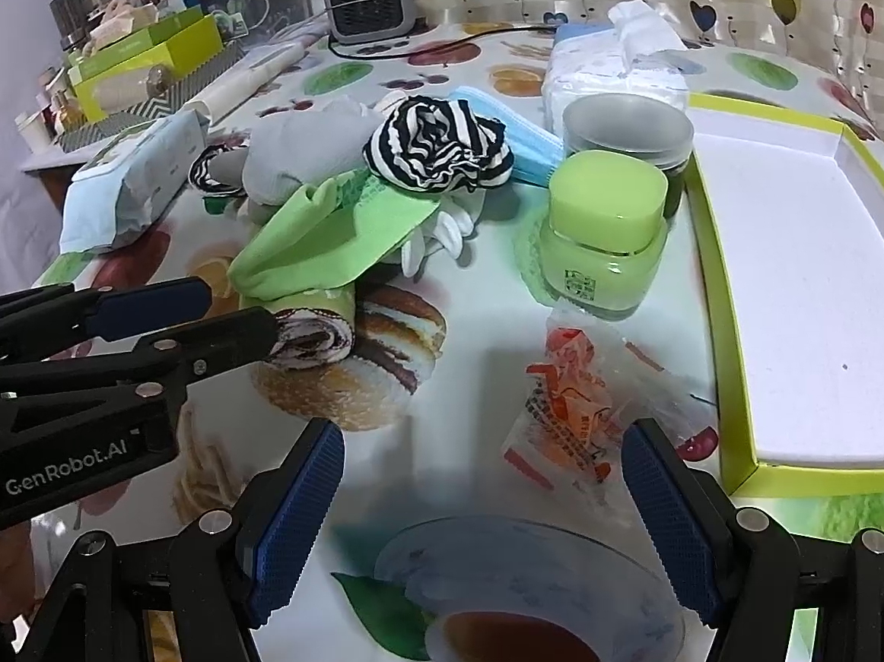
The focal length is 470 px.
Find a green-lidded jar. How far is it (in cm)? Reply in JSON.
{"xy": [605, 229], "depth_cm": 17.2}
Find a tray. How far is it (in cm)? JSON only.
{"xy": [855, 380], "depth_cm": 16.6}
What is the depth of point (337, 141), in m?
0.214
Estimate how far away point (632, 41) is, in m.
0.252
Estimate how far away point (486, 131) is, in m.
0.210
